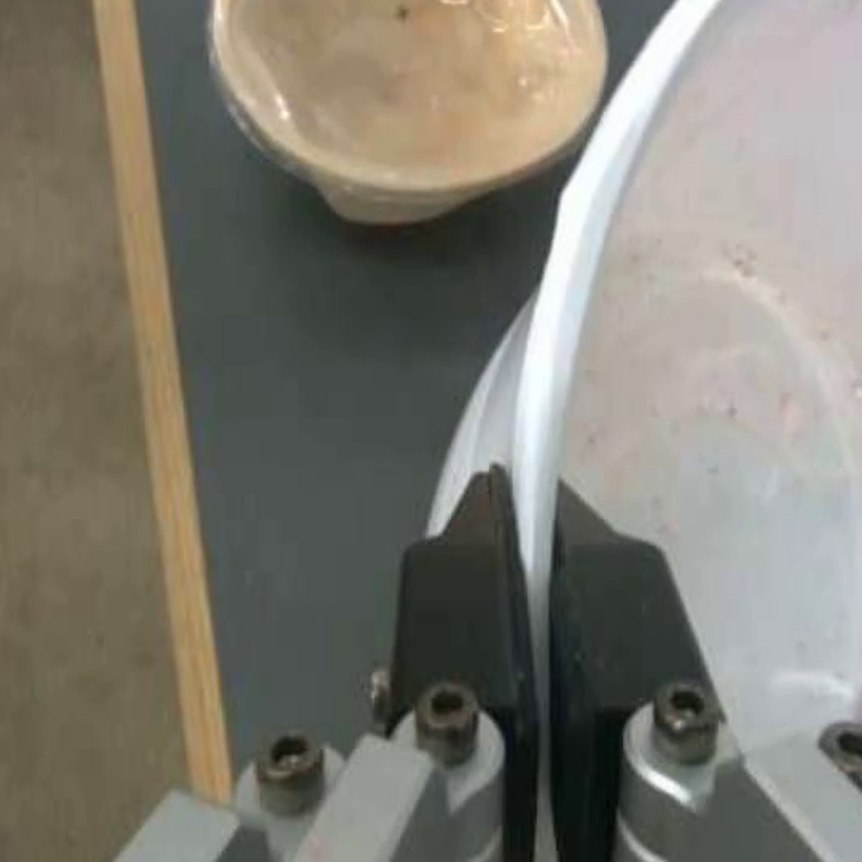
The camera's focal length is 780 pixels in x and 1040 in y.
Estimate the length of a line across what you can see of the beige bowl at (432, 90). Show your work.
Actual size ≈ 19.1 cm
Edges: (225, 90), (601, 90)
Size in pixels = 601 − 225 = 376 px
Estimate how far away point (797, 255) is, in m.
0.197
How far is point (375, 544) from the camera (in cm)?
37.1
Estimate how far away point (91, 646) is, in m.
1.085
